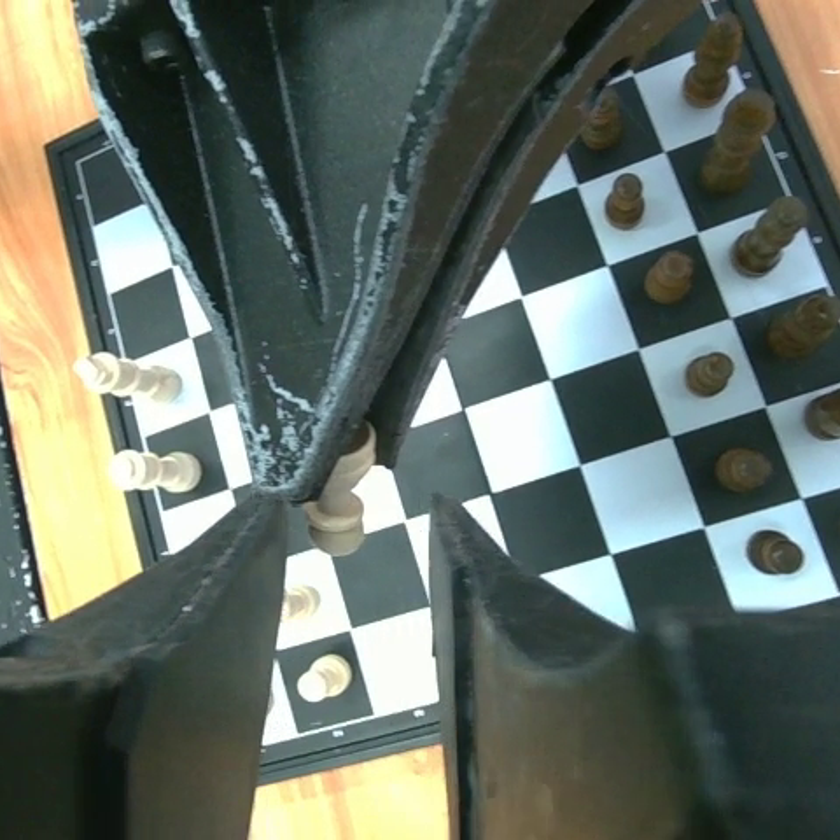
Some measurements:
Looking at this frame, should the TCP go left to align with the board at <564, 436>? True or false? False
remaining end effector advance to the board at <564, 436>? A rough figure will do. 4 inches
